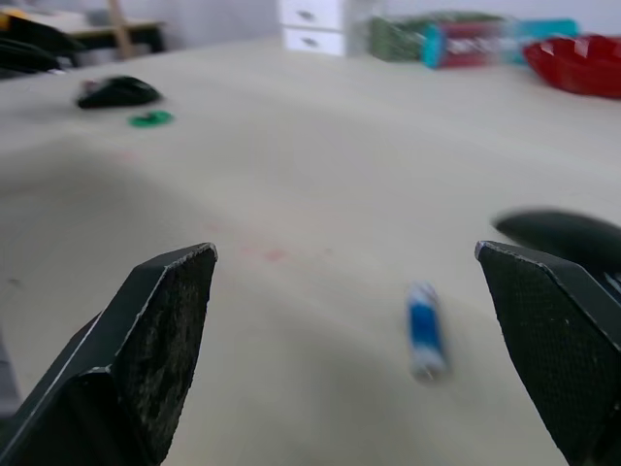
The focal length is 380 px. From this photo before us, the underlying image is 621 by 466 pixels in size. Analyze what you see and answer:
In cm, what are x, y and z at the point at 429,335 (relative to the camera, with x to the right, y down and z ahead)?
(5.3, 5.0, 16.9)

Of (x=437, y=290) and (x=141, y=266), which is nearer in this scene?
(x=141, y=266)

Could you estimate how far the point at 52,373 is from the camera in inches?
2.18

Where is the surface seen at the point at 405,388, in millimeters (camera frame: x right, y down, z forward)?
(38, 66, 151)

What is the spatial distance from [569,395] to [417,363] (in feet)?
0.329

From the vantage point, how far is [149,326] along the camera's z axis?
63 mm

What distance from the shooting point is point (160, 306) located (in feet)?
0.221

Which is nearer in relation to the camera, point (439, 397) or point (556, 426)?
point (556, 426)

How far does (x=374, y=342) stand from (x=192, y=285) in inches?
4.40

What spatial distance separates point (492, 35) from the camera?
1.965 ft

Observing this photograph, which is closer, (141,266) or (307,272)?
(141,266)

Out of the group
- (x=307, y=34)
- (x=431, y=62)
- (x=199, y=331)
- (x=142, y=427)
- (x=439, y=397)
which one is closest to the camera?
(x=142, y=427)

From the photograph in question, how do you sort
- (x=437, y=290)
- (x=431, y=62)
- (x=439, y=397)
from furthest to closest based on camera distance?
(x=431, y=62)
(x=437, y=290)
(x=439, y=397)

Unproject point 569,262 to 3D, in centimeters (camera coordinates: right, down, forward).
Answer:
(5.1, 0.8, 7.5)

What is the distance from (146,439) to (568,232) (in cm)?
22.9

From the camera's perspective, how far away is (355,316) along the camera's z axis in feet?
0.609

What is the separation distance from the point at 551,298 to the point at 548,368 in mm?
13

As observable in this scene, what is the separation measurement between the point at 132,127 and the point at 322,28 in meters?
0.499

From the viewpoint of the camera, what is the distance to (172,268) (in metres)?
0.074

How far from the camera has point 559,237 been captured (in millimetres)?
211

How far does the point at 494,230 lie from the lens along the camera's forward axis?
0.239 metres

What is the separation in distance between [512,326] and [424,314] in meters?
0.097

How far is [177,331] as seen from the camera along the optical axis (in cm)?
7.3
